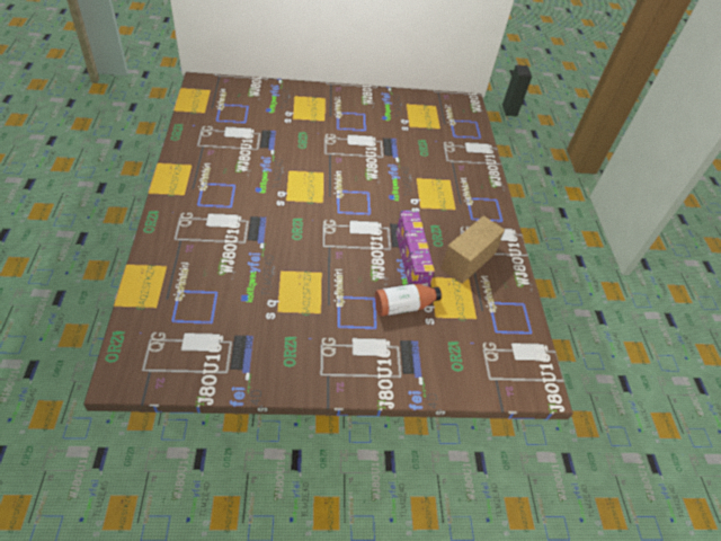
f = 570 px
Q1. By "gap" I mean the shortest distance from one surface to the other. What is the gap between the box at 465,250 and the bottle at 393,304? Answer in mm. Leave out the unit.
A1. 70

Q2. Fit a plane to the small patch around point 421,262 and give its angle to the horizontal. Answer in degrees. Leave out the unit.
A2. 0

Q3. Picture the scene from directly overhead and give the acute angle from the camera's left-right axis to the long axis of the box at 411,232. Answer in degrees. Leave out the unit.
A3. 83

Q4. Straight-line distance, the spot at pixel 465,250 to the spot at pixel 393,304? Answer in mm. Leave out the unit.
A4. 203

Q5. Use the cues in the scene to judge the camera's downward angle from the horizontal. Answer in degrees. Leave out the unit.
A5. 50

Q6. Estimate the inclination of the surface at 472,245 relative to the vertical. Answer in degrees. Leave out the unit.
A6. 90

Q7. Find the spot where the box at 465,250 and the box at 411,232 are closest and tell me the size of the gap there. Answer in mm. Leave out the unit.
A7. 43

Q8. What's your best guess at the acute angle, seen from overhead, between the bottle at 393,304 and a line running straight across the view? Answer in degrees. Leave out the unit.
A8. 15

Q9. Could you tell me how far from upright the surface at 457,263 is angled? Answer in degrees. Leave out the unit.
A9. 0

